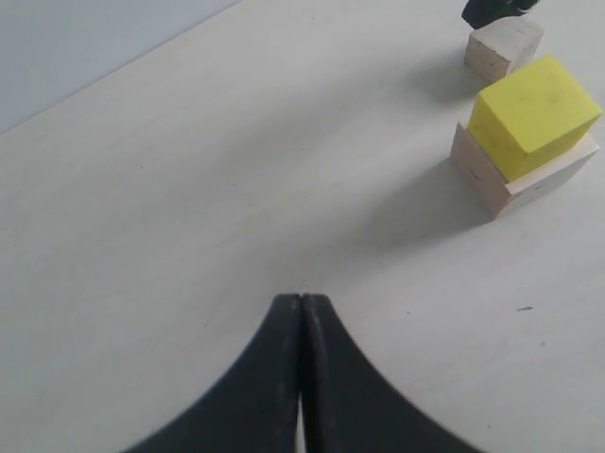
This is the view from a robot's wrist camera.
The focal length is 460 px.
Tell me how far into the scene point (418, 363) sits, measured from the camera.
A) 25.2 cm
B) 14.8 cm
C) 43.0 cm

C

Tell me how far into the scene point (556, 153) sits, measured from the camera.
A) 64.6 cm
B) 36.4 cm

B

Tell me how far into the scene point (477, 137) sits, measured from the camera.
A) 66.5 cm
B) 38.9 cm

B

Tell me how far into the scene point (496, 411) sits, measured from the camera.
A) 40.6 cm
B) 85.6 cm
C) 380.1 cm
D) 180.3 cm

A

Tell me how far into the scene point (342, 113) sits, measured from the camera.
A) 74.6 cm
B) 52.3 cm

B

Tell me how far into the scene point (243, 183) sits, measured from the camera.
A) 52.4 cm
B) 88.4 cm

A

